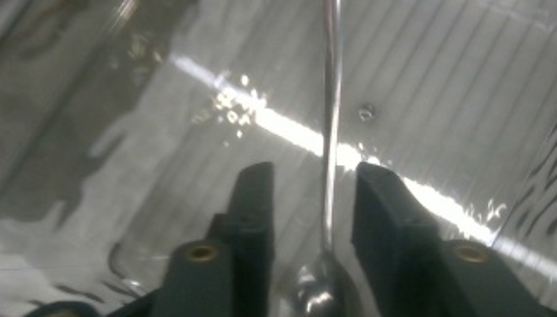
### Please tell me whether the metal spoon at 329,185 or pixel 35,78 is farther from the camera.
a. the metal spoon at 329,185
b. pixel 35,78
a. the metal spoon at 329,185

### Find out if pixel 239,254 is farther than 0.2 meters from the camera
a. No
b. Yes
a. No

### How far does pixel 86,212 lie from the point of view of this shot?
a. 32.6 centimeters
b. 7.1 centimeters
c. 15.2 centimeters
c. 15.2 centimeters

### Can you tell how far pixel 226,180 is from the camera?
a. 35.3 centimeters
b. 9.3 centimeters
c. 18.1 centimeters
c. 18.1 centimeters

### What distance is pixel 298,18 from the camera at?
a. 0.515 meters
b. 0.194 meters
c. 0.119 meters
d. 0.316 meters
b. 0.194 meters

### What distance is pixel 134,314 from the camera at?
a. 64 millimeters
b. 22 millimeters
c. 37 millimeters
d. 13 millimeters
a. 64 millimeters

